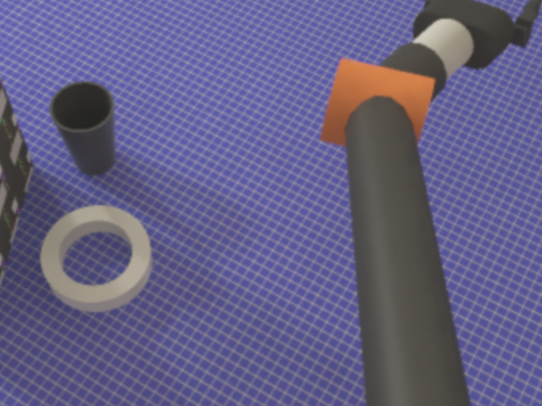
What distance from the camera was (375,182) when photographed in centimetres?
54.0

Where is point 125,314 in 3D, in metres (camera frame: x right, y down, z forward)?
(-0.148, 0.113, 0.747)

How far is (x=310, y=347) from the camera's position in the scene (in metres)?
0.741

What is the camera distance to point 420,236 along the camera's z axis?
0.492 m

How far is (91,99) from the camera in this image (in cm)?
80.0

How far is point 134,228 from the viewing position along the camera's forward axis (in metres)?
0.772

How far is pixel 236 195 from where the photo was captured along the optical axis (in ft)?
2.723

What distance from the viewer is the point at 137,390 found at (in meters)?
0.706

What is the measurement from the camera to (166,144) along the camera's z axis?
86.1 centimetres

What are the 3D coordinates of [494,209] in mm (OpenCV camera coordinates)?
(243, 8, 840)

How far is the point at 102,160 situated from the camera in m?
0.809
